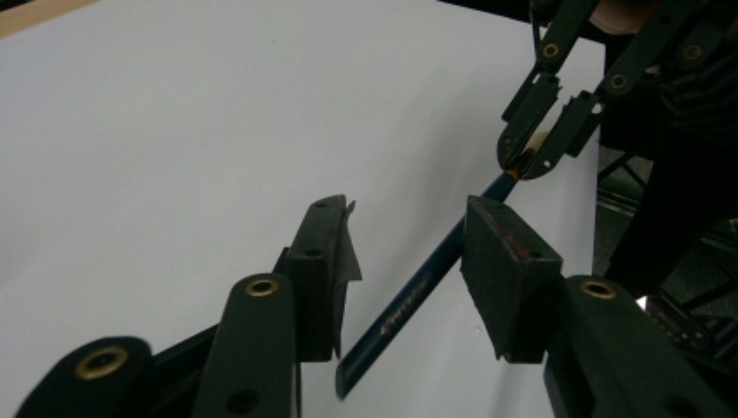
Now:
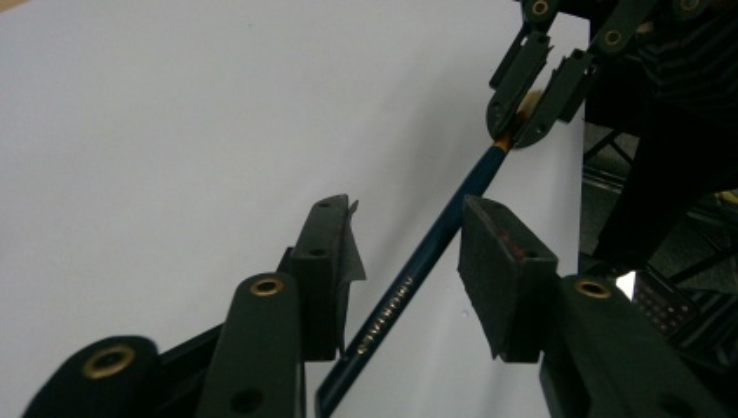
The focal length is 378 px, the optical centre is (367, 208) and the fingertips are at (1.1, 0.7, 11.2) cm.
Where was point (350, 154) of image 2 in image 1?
[364, 168]
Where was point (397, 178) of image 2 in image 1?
[410, 194]
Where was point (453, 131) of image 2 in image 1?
[469, 151]
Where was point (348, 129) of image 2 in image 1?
[364, 145]
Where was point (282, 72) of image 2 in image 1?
[302, 87]
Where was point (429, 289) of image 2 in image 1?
[437, 304]
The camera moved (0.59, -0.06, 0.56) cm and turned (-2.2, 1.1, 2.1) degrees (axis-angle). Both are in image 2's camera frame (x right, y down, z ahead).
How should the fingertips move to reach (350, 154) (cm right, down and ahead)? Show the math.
In image 1: (364, 168)
Lens distortion: small
With the camera's turn undone = (364, 168) rotated by (2.2, -1.1, -2.1) degrees = (355, 154)
Disparity in x = 355 - 350 = 5 px, too small to triangulate
Depth ≈ 25.6 cm
Right of the camera = (x - centre x) · depth / focal length = (350 - 367) · 25.6 / 378 = -1.2 cm
Down from the camera = (y - centre y) · depth / focal length = (154 - 208) · 25.6 / 378 = -3.7 cm
From the fingertips = (right, down, depth) - fingertips = (-1.2, -3.7, 25.6) - (1.1, 0.7, 11.2) = (-2.3, -4.4, 14.4) cm
Between the fingers? no
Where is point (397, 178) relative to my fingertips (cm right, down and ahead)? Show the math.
In image 1: (410, 194)
Lens distortion: small
With the camera's turn undone = (410, 194) rotated by (2.2, -1.1, -2.1) degrees = (402, 178)
Disparity in x = 402 - 397 = 5 px, too small to triangulate
Depth ≈ 24.5 cm
Right of the camera = (x - centre x) · depth / focal length = (397 - 367) · 24.5 / 378 = 1.9 cm
Down from the camera = (y - centre y) · depth / focal length = (178 - 208) · 24.5 / 378 = -1.9 cm
From the fingertips = (right, down, depth) - fingertips = (1.9, -1.9, 24.5) - (1.1, 0.7, 11.2) = (0.8, -2.6, 13.3) cm
Between the fingers? no
